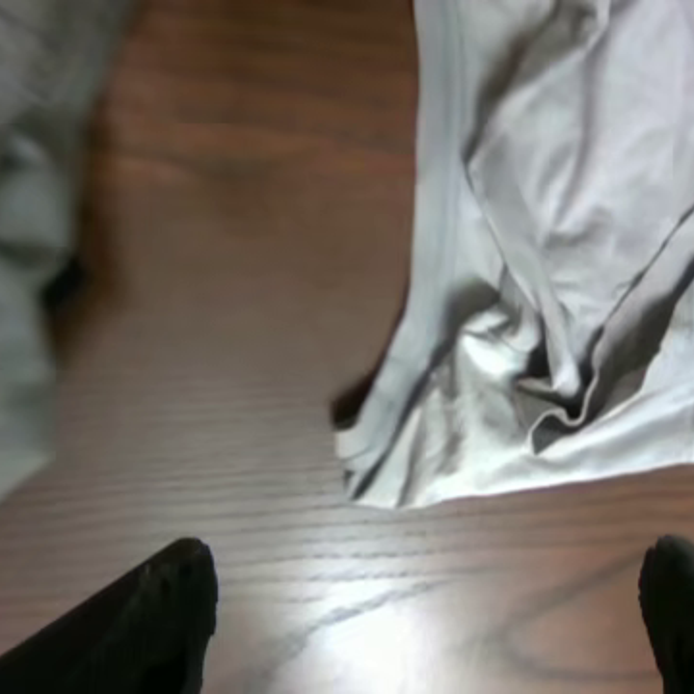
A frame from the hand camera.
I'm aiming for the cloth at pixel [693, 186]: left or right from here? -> The answer is right.
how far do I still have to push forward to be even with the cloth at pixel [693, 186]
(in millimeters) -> It's 213 millimeters.
